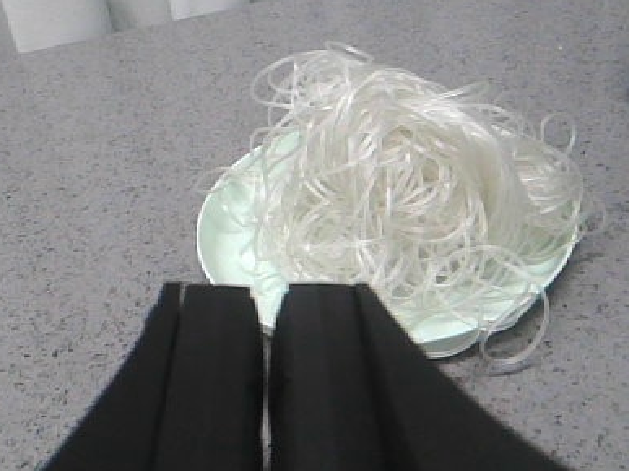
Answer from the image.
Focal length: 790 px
The vermicelli near (x=415, y=182) closer than 0.58 m to the lens?
A) No B) Yes
B
What depth would a depth sensor at the camera report for the spot at pixel (x=186, y=223)?
A) 0.626 m B) 0.310 m C) 0.441 m D) 0.218 m
C
nearer the camera? the spot at pixel (x=548, y=312) or the spot at pixel (x=368, y=444)
A) the spot at pixel (x=368, y=444) B) the spot at pixel (x=548, y=312)
A
